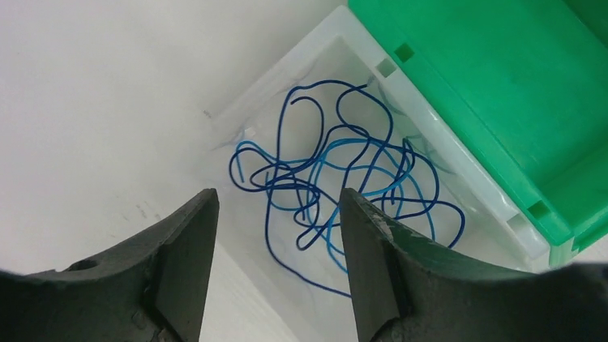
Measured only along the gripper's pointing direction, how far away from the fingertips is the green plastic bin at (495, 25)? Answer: 0.11 m
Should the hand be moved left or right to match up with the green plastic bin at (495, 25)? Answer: right
